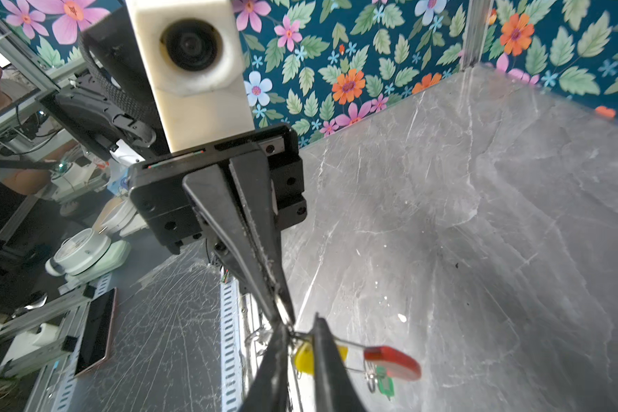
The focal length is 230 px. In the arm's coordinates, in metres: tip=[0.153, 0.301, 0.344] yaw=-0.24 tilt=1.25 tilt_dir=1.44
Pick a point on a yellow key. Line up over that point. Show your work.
Yellow key: at (303, 358)
Spot straight below the gripper: (297, 329)
Gap right in the image ≈ 0.007 m
Gap up in the image ≈ -0.012 m
Image right, in the arm's axes = (cos(yaw), sin(yaw)) = (cos(-0.24), sin(-0.24)) = (0.971, -0.238)
Image up, in the arm's axes = (-sin(yaw), cos(yaw)) = (0.238, 0.971)
Move = gap right · image right + gap up · image up = 0.007 · (0.971, -0.238) + (-0.012) · (0.238, 0.971) = (0.004, -0.013) m
Goal = tip + move = (0.153, 0.301) + (0.004, -0.013) = (0.157, 0.288) m
Distance to move = √(0.004² + (-0.013)²) = 0.014 m
Lined up before the move (within 0.02 m)? 0.014 < 0.02, so yes
